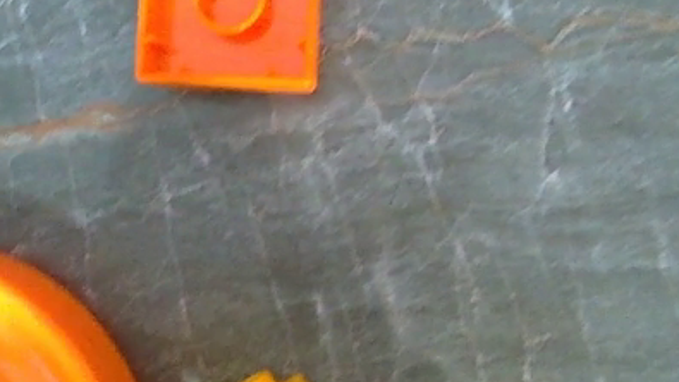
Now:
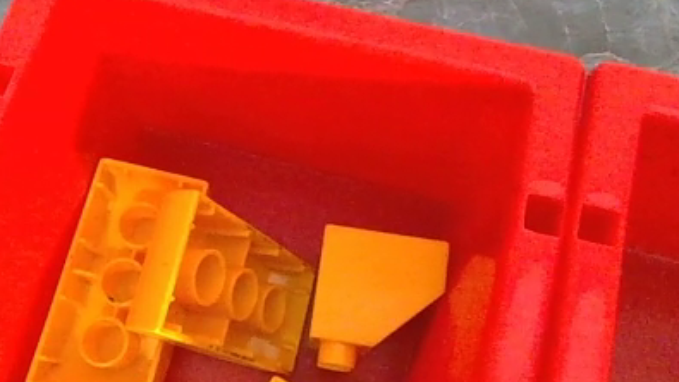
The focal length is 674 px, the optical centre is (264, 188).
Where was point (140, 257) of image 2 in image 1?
out of view
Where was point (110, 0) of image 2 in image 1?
out of view
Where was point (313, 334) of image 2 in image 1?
out of view
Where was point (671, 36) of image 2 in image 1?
out of view
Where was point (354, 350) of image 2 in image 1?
out of view
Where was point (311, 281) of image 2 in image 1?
out of view
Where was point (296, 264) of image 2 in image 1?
out of view
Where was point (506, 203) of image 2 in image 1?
out of view
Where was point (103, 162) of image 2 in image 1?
out of view
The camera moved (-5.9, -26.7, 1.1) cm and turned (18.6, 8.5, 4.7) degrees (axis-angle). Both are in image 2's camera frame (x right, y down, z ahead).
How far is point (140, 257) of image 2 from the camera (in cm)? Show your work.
In image 1: out of view, so can't triangulate
Depth by eye ≈ 17.7 cm
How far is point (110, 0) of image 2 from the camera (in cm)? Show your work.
In image 1: out of view, so can't triangulate
Depth by eye ≈ 14.4 cm
